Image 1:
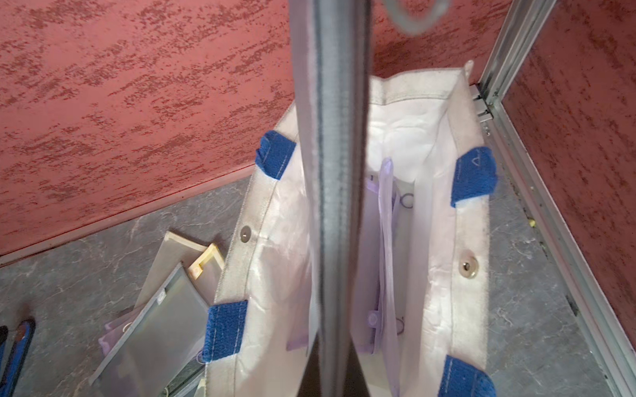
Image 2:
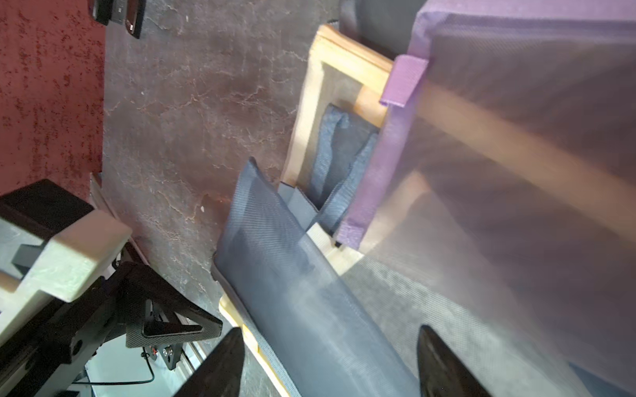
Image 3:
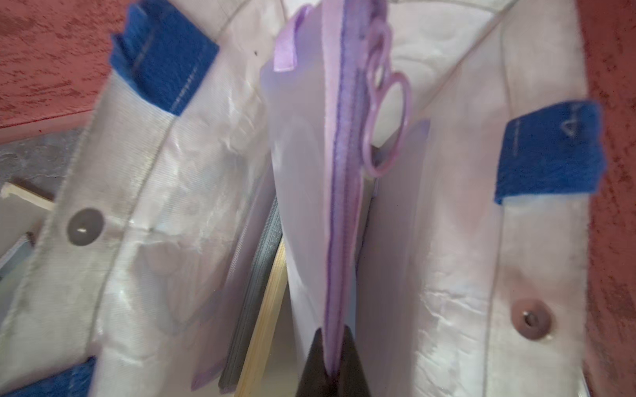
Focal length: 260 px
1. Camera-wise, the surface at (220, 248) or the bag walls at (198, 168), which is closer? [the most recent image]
the bag walls at (198, 168)
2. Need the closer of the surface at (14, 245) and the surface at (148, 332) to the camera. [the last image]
the surface at (148, 332)
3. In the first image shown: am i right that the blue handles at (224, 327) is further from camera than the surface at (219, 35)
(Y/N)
N
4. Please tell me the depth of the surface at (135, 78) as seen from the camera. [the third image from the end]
roughly 12.1 in
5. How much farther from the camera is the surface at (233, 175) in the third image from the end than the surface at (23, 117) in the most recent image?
6.9 in
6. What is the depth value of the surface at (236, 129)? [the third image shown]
roughly 6.6 in
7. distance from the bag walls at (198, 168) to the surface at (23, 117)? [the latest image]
roughly 15.4 in
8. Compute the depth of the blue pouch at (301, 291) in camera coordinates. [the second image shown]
roughly 6.5 in
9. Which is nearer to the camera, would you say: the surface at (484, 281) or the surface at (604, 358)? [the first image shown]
the surface at (484, 281)
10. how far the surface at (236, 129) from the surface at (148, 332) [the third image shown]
roughly 4.6 in
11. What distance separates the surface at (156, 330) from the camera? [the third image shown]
roughly 5.8 in
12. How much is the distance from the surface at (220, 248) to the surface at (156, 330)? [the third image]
roughly 2.9 in
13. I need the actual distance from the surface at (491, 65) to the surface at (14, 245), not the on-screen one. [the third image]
roughly 18.6 in
